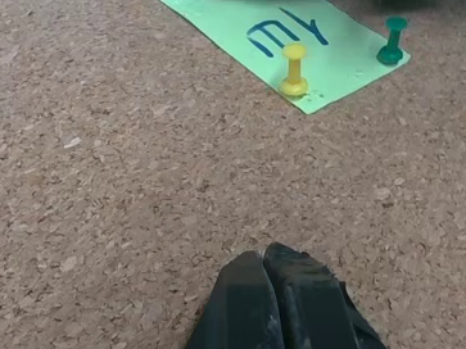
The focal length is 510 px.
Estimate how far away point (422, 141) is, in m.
0.138
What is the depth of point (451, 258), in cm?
11.4
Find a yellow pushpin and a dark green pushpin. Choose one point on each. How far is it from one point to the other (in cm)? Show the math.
Yellow pushpin: pixel (295, 69), depth ≈ 14.0 cm
Dark green pushpin: pixel (393, 40), depth ≈ 16.0 cm
Gap in the image plane ≈ 3.7 cm
Depth gap = 16.0 - 14.0 = 2.0 cm
Straight-line distance = √(gap in the image plane² + depth gap²) = √(3.7² + 2.0²) = 4.2 cm
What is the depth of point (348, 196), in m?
0.123
